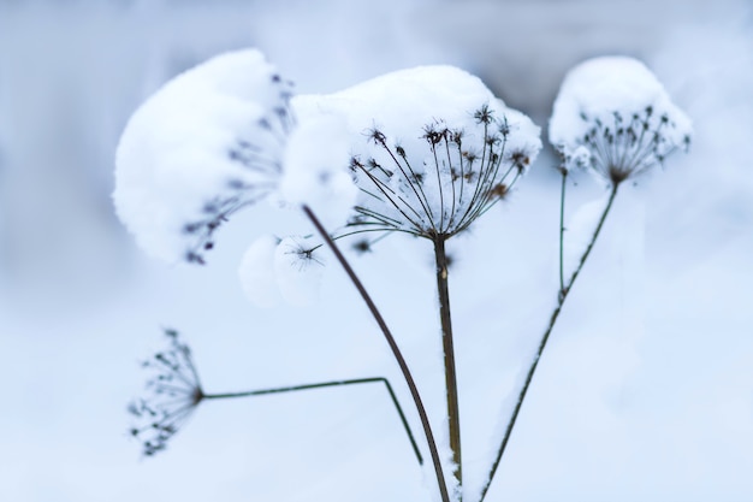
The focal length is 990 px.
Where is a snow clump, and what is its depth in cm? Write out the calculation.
Location: (427, 148)
Edges: (297, 114), (531, 163)
Apparent size = √((531 - 297)² + (163 - 114)²) = 239 px
Physical size ≈ 7.7 cm
Depth = focal length × physical size / apparent size = 990 × 7.7 / 239 = 31.9 cm
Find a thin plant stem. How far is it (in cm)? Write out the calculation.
Location: (449, 355)
Edges: (439, 235), (461, 500)
Apparent size = √((461 - 439)² + (500 - 235)²) = 266 px
Physical size ≈ 8.3 cm
Depth = focal length × physical size / apparent size = 990 × 8.3 / 266 = 30.9 cm
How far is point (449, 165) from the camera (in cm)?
32.1
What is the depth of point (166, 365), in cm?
34.8
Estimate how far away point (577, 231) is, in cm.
38.0
